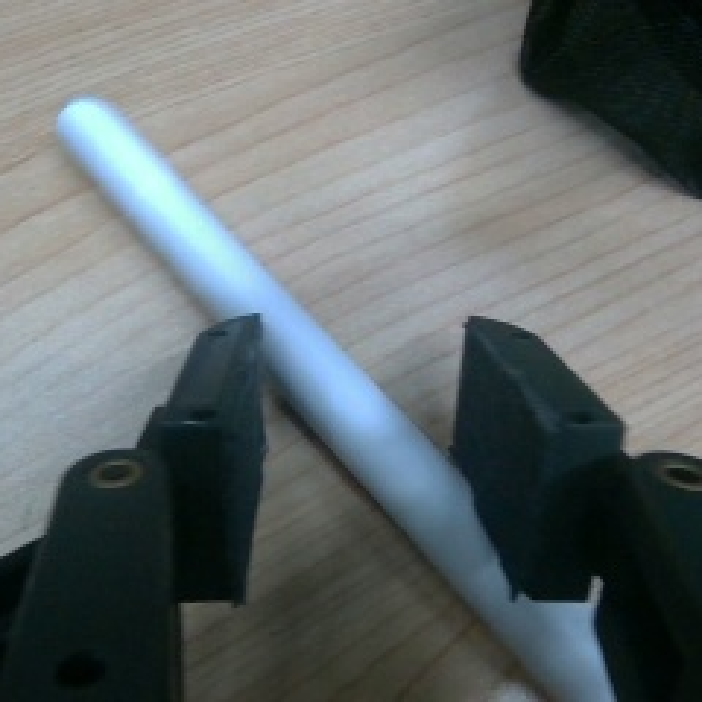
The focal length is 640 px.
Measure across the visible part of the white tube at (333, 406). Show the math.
True size ~ 1.2 cm
Opposite edges: (312, 425), (367, 376)
Size in the image = sqrt((367 - 312)**2 + (425 - 376)**2) = 74 px
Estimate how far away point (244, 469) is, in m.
0.08
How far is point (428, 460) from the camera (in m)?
0.09
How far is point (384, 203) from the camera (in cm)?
12.8
